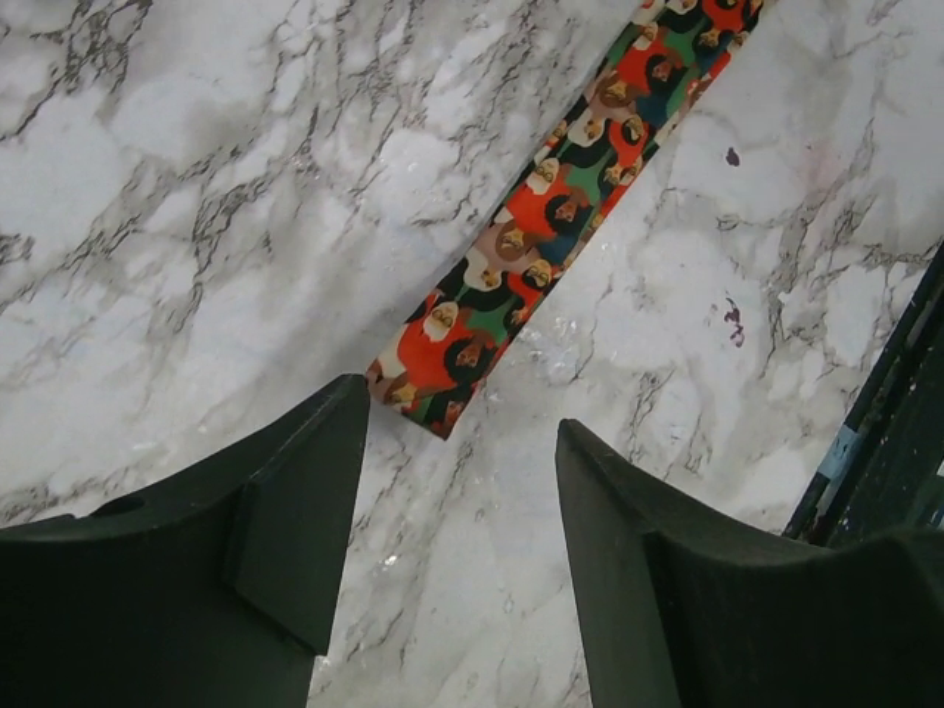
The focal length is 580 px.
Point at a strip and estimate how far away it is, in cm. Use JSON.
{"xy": [676, 44], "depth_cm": 26.3}
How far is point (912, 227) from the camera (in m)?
0.324
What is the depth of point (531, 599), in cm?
26.0
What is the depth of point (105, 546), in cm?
5.2
